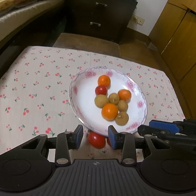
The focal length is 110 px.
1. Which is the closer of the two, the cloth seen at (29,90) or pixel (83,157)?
Pixel (83,157).
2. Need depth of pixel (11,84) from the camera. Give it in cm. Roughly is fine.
22 cm.
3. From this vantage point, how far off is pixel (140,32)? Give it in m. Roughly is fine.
1.22 m.
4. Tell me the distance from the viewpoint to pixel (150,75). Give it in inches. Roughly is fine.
16 in.
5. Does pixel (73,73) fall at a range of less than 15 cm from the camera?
No.
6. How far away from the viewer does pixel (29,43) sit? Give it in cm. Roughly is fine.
35 cm.
